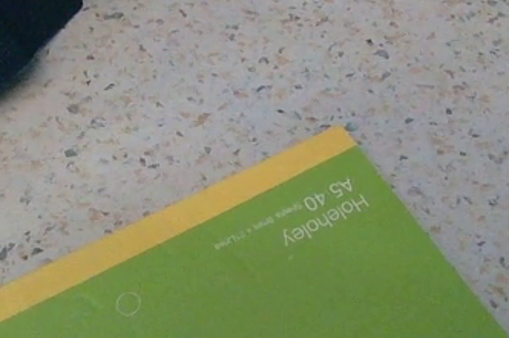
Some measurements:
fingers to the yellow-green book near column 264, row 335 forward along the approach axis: 1.7 inches
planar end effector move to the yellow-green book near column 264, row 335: right: 0.1 inches and down: 2.1 inches
